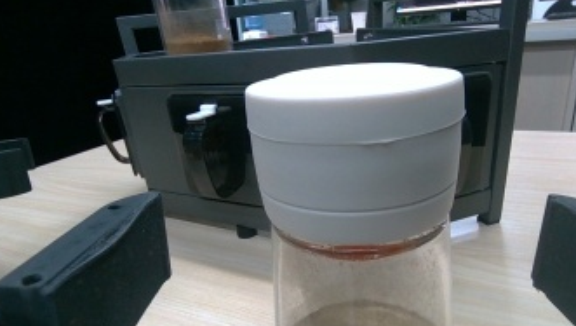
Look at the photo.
**What's the depth to the surface at (202,189)? No need to be exact. Spell it out.**
twenty-eight centimetres

**What's the depth to the surface at (228,143)? No need to be exact. Spell it out.**
twenty-eight centimetres

**What's the depth to the surface at (512,107)? No need to be exact. Spell it out.**
twenty-six centimetres

**What's the depth to the surface at (373,201)? No need to be exact. Spell it out.**
nine centimetres

**What's the depth to the surface at (315,157)? No need to be exact. Spell it out.**
nine centimetres

**What's the depth to the surface at (307,258)? No need to be exact. Spell it out.**
ten centimetres

**distance from camera to the surface at (220,234)? No need to be exact. Spell it out.**
thirty-four centimetres

